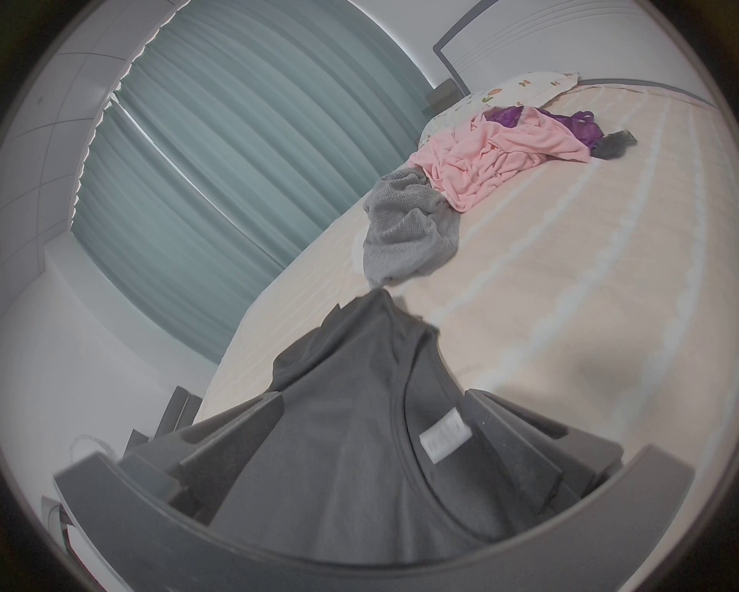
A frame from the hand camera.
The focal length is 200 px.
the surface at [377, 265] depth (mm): 268
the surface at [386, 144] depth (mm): 1171
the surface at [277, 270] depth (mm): 1529
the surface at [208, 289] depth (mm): 1533
